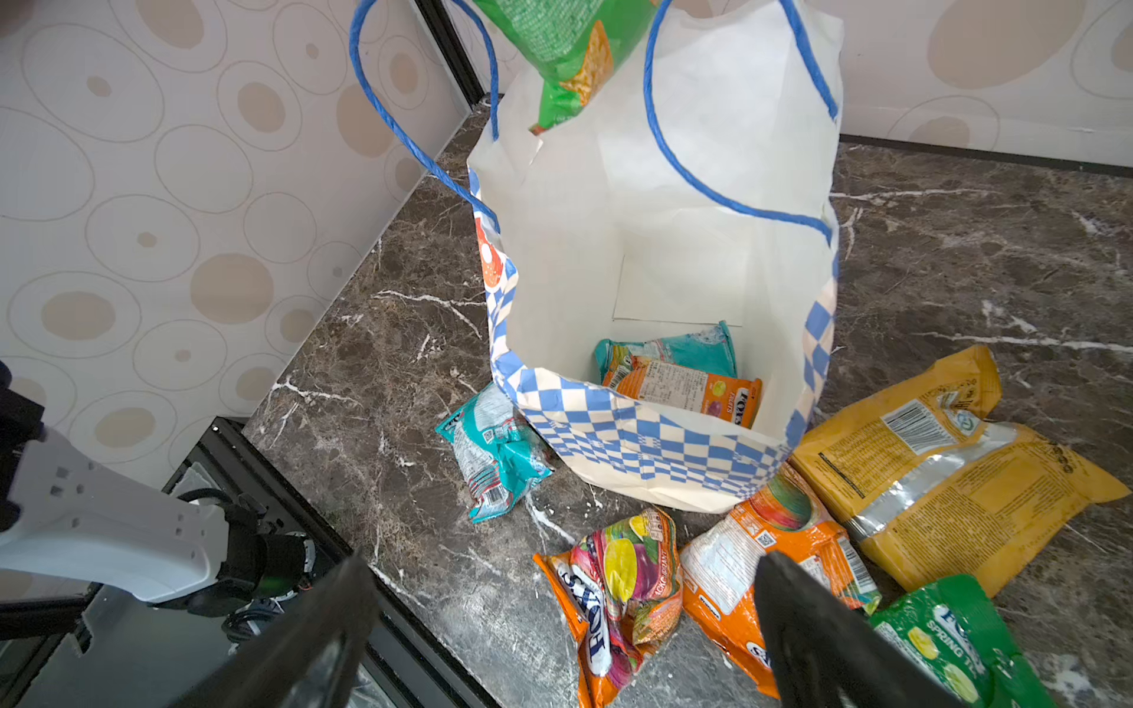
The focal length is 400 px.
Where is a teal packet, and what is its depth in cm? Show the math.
Pixel: (501, 453)
Edges: (453, 413), (521, 498)
Span in the image = √((521 − 453)² + (498 − 413)²) = 109 px
Actual span ≈ 11.9 cm
Distance from the camera = focal length × actual span ÷ span in the image = 400 × 11.9 ÷ 109 = 43.7 cm
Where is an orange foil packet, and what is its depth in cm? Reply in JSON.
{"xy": [658, 382], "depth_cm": 39.6}
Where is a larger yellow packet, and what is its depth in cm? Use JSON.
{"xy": [953, 492], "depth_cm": 31.0}
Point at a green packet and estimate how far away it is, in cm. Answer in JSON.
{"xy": [942, 625], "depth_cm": 27.1}
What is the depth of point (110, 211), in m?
0.473
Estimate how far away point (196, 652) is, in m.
0.485
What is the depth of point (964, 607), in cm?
26.9
